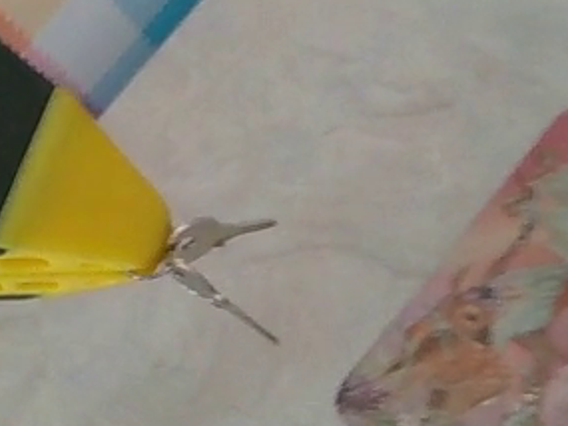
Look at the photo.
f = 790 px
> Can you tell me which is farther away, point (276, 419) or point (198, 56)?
point (198, 56)
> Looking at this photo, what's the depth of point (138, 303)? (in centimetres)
about 56.4 centimetres
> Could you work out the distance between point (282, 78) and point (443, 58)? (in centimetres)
about 13.3 centimetres
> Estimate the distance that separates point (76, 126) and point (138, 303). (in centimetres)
about 42.6 centimetres
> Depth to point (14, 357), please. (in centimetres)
about 60.0 centimetres
